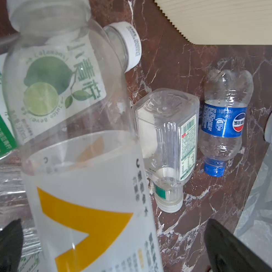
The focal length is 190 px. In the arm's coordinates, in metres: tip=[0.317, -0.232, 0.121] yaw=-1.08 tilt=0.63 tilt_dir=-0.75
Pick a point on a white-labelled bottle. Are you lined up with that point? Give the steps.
White-labelled bottle: pixel (92, 218)
Where the gripper would land if lowered straight down: (111, 232)
Gap right in the picture ≈ -0.013 m
Gap up in the picture ≈ 0.017 m
Picture right, in the arm's axes = (cos(yaw), sin(yaw)) = (cos(-1.08), sin(-1.08)) = (0.471, -0.882)
Picture up, in the arm's axes = (-sin(yaw), cos(yaw)) = (0.882, 0.471)
Move = gap right * picture right + gap up * picture up = -0.013 * (0.471, -0.882) + 0.017 * (0.882, 0.471) = (0.009, 0.019) m
New position = tip + move = (0.317, -0.232) + (0.009, 0.019) = (0.326, -0.213) m
Length of the move = sqrt(0.009^2 + 0.019^2) = 0.021 m
Lined up (within 0.02 m)? 0.021 >= 0.02, so no
